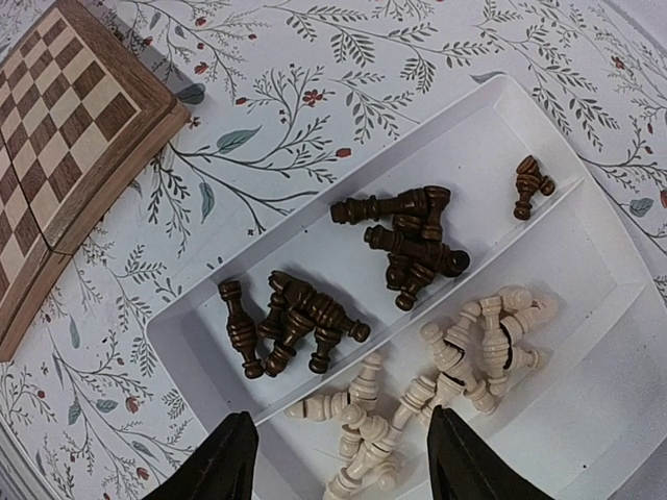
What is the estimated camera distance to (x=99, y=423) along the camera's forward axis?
0.207 metres

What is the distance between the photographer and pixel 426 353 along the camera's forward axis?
0.649 ft

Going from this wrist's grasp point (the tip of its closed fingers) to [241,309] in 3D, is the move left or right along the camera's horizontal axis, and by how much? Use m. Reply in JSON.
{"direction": "left", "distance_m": 0.056}

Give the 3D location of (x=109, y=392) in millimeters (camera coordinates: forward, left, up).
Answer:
(210, 165, -106)

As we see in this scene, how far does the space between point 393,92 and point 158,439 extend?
290 millimetres

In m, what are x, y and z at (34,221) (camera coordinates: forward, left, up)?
(0.206, 0.232, 0.020)

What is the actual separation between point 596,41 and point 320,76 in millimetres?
252

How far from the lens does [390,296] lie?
20.4cm

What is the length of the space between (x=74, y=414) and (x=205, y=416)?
5.76 inches

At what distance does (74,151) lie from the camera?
21.0 cm

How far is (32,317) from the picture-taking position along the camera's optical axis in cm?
22.0

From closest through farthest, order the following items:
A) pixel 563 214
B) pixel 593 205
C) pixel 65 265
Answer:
pixel 593 205 → pixel 563 214 → pixel 65 265

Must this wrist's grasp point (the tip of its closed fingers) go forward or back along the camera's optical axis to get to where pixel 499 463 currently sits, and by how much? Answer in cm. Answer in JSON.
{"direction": "back", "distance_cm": 3.1}

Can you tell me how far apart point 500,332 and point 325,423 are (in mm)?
116

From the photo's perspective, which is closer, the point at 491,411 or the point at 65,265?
the point at 491,411

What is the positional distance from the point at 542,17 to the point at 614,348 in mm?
271

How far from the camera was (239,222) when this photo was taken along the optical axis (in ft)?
0.716

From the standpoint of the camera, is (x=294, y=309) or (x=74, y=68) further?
(x=74, y=68)

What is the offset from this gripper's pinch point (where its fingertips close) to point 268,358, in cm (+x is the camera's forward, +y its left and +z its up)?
(10.1, 4.0, -1.1)

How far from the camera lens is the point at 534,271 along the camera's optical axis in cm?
19.8

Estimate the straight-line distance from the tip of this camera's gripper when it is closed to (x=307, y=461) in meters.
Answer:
0.131

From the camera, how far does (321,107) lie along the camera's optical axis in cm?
22.5

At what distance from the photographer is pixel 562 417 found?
18.3 cm

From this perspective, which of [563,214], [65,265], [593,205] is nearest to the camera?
[593,205]

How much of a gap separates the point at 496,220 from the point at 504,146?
0.052m

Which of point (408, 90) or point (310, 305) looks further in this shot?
point (408, 90)

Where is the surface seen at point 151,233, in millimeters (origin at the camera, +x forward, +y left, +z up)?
(223, 126, 10)
